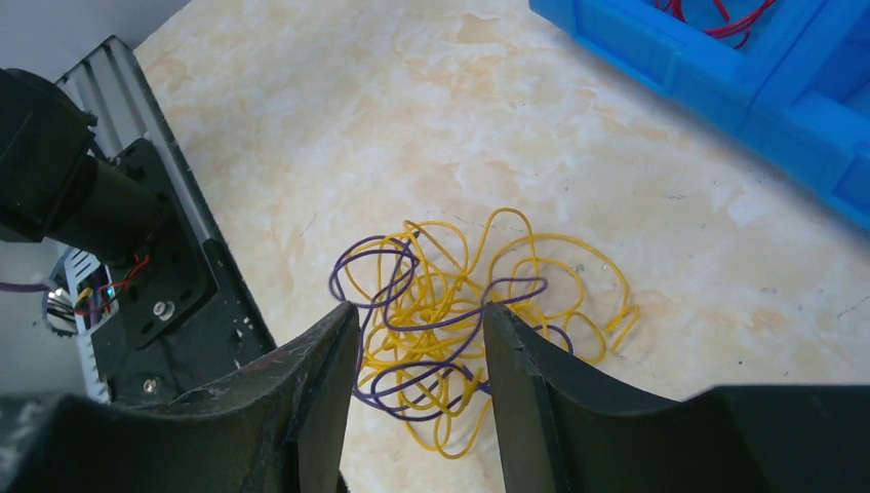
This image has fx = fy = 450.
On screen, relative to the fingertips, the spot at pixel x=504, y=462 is lower.
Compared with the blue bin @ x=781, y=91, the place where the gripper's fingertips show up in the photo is lower.
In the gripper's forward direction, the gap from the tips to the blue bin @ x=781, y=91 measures 3.1 inches.
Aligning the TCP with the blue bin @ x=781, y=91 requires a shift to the right.
